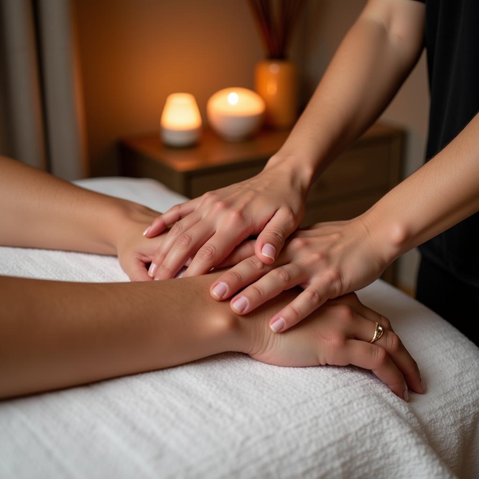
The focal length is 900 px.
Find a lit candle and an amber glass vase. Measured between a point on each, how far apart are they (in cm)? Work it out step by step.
Lit candle: at (235, 113), depth ≈ 161.0 cm
Amber glass vase: at (278, 92), depth ≈ 170.9 cm
Offset across the image ≈ 9.7 cm
Depth offset = 170.9 − 161.0 = 9.9 cm
Straight-line distance = √(offset across the image² + depth offset²) = √(9.7² + 9.9²) = 13.9 cm
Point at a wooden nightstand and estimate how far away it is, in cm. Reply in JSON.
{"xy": [254, 153], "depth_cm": 158.1}
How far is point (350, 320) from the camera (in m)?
0.95
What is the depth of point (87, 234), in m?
1.04
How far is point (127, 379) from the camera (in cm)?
89.7
